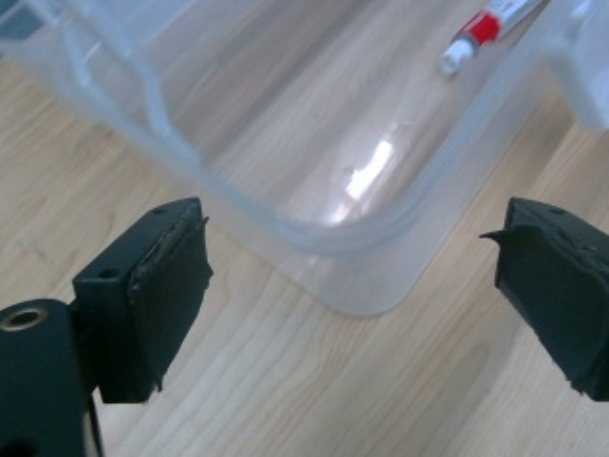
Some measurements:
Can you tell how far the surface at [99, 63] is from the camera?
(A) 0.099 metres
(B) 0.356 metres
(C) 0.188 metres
(B)
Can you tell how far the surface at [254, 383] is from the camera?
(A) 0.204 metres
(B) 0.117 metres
(A)
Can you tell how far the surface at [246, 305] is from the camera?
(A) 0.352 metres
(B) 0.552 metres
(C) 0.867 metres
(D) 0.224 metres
(D)
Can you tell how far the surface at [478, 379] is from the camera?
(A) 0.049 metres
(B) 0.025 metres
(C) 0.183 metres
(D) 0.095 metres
(C)
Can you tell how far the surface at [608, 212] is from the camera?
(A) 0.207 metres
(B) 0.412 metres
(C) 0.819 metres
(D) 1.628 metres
(A)
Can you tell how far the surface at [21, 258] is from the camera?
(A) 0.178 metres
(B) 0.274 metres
(B)
